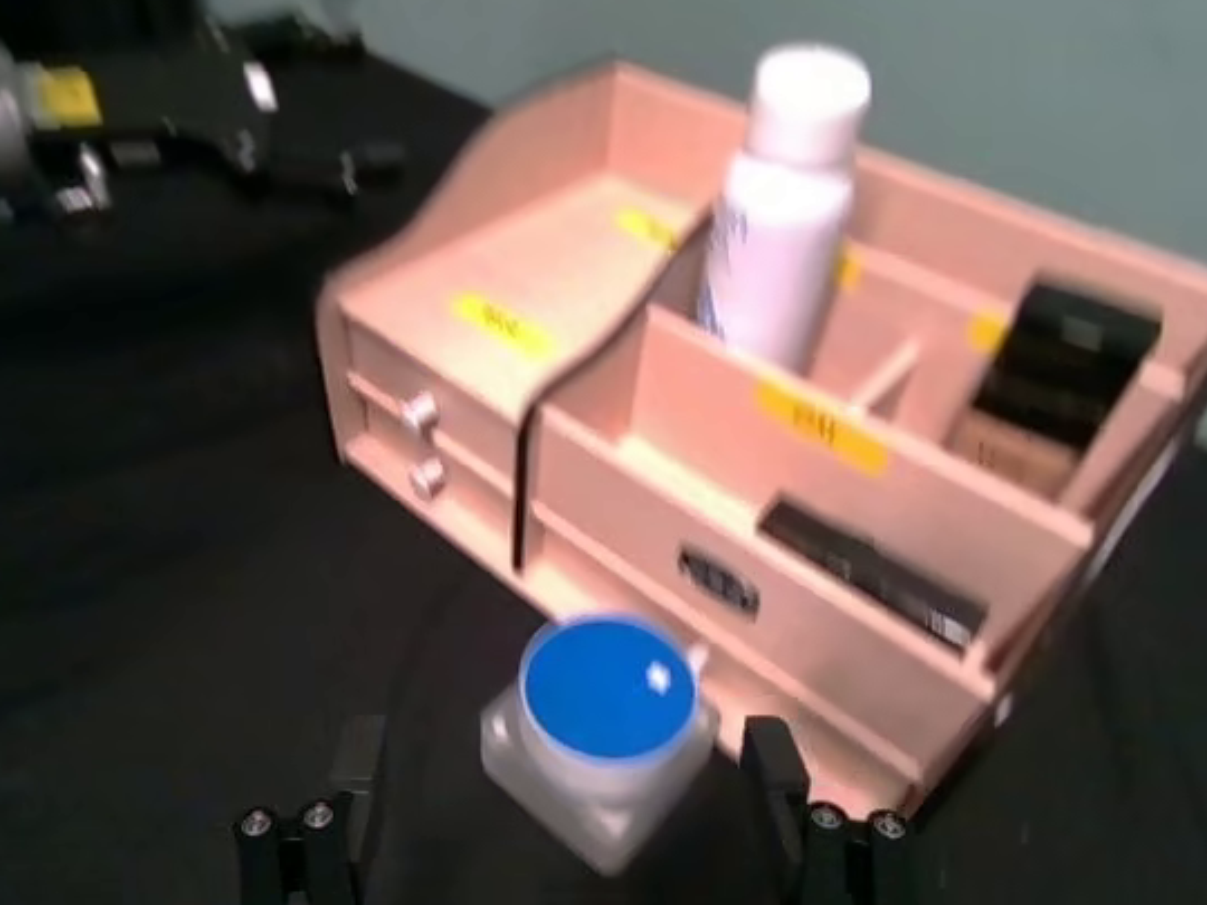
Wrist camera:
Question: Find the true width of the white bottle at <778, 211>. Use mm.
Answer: 40 millimetres

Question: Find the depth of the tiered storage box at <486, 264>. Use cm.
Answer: 38.2 centimetres

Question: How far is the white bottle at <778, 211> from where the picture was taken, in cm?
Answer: 27.8 centimetres

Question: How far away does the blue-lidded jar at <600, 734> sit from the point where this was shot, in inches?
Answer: 10.0 inches

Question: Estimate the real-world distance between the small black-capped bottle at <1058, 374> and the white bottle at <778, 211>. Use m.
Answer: 0.096 metres

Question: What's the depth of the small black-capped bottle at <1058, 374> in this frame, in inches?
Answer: 10.2 inches

